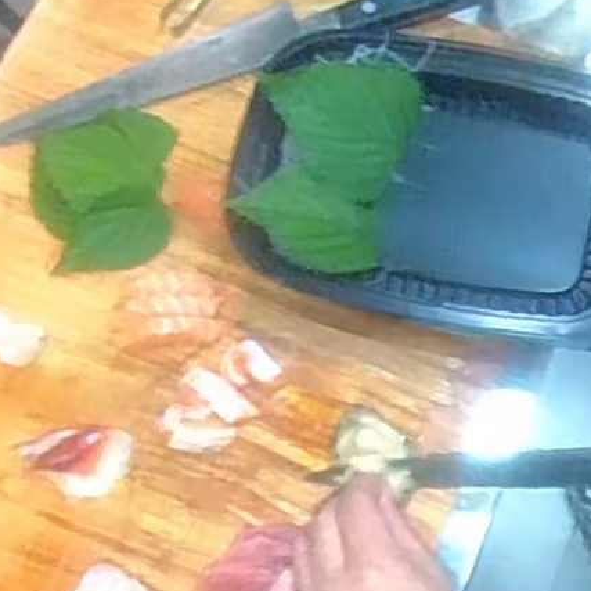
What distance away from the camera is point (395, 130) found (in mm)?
552

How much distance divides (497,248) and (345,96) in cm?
13.2

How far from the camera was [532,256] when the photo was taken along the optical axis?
1.749ft

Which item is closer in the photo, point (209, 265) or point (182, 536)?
point (182, 536)

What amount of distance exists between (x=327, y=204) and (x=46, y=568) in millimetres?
255

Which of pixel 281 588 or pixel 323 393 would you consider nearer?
pixel 281 588

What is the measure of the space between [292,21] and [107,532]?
333 mm

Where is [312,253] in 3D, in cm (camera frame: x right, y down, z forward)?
(1.0, -2.4, 52.2)

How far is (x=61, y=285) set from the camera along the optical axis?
1.801 feet

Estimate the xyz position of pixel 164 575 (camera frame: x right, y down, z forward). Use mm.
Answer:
(-70, 150, 491)

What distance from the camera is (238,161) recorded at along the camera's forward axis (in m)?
0.523

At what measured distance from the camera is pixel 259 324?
53.7 centimetres

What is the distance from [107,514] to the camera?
0.503 meters

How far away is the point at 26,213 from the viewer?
56.2cm

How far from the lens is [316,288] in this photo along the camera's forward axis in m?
0.518

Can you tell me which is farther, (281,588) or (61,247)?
(61,247)

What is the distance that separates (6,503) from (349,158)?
27.7 cm

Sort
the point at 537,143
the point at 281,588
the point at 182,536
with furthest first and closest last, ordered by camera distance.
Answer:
the point at 537,143
the point at 182,536
the point at 281,588

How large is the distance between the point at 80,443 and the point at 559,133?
33.8cm

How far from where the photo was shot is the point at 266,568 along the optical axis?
47.0 centimetres

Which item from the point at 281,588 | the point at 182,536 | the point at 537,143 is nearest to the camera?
the point at 281,588

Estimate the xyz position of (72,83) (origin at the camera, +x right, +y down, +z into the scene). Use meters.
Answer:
(-0.145, -0.138, 0.593)

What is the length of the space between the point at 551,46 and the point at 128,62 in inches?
11.01
